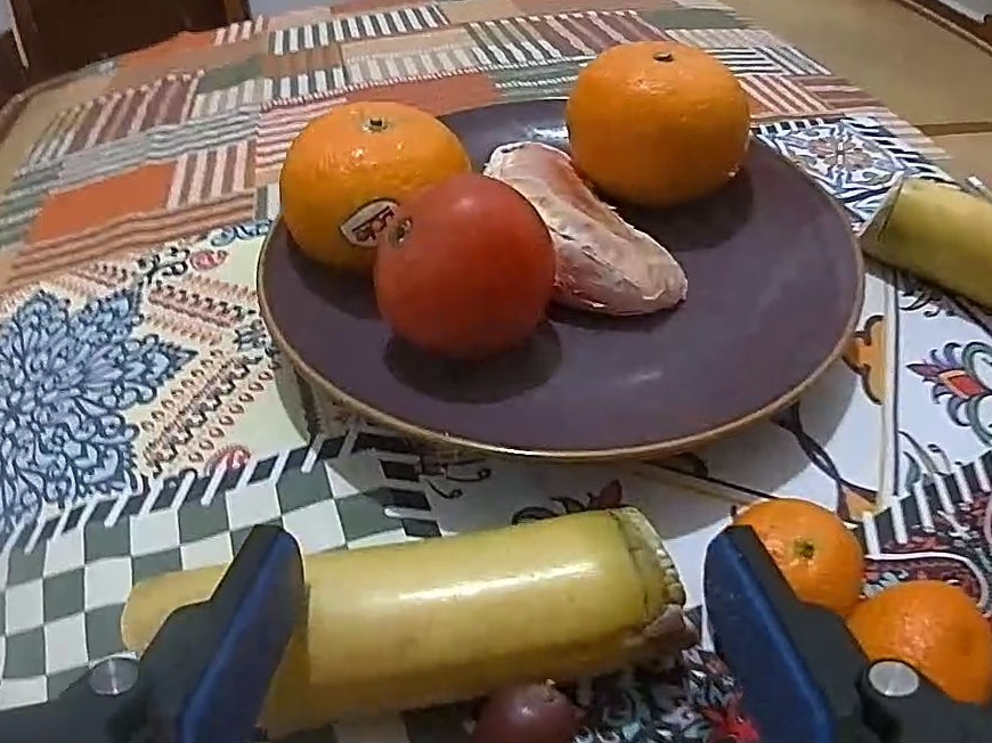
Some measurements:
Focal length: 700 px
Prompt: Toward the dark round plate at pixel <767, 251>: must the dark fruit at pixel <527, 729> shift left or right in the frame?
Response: Right.

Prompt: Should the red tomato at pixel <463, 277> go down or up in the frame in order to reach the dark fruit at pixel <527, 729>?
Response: Down.

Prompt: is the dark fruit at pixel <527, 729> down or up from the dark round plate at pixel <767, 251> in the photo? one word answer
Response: Down.

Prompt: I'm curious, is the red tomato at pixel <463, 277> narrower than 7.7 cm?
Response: Yes.

